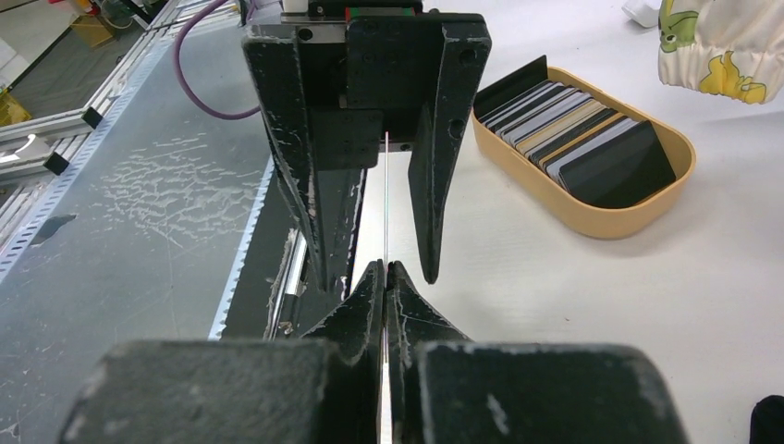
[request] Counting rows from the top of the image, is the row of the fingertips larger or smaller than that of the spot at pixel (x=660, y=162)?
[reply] larger
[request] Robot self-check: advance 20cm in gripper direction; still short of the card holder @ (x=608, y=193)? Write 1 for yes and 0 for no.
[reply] 0
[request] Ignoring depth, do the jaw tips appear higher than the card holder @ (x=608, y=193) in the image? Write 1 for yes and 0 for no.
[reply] 0
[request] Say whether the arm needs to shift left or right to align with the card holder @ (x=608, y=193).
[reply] right
